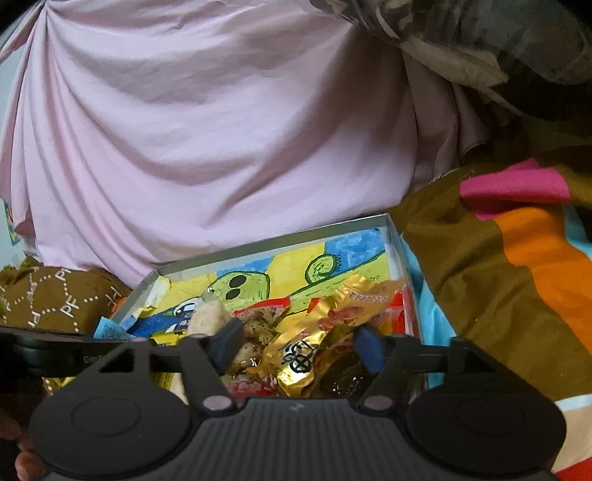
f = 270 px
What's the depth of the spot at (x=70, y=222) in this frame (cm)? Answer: Roughly 39.1 cm.
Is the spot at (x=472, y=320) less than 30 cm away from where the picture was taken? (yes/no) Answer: Yes.
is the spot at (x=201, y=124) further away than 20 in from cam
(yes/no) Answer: No.
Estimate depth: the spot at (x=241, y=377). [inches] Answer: Roughly 6.5 in from the viewpoint.
